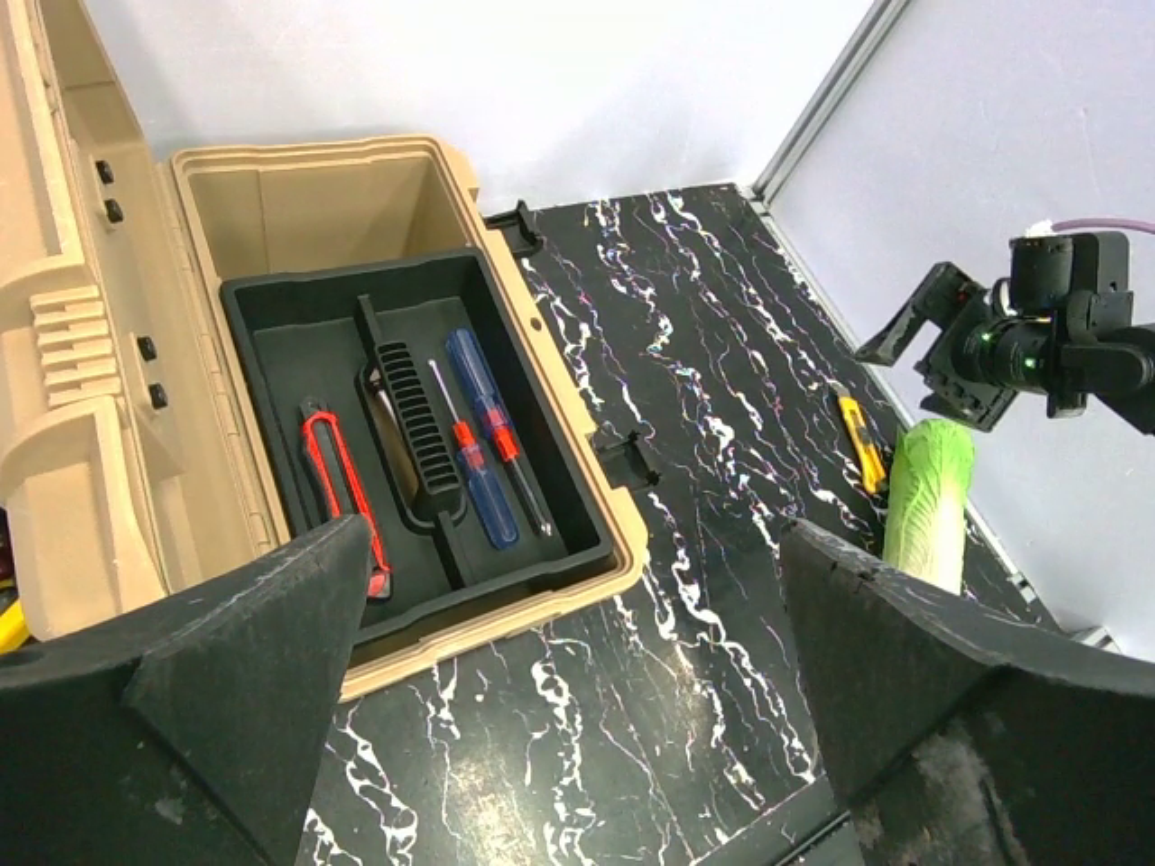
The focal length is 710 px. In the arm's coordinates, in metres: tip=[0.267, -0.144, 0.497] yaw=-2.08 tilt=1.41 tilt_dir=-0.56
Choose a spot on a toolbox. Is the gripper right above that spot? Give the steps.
Toolbox: pixel (186, 296)
Spot straight below the gripper: (395, 766)
Gap right in the image ≈ -0.191 m
Gap up in the image ≈ 0.263 m
Image right, in the arm's axes = (cos(yaw), sin(yaw)) = (cos(-2.08), sin(-2.08)) = (-0.487, -0.873)
Image up, in the arm's axes = (-sin(yaw), cos(yaw)) = (0.873, -0.487)
Move = gap right · image right + gap up · image up = -0.191 · (-0.487, -0.873) + 0.263 · (0.873, -0.487) = (0.323, 0.039) m
New position = tip + move = (0.267, -0.144) + (0.323, 0.039) = (0.590, -0.105) m
Distance to move = √(0.323² + 0.039²) = 0.325 m
Lined up (within 0.02 m)? 0.325 ≥ 0.02, so no
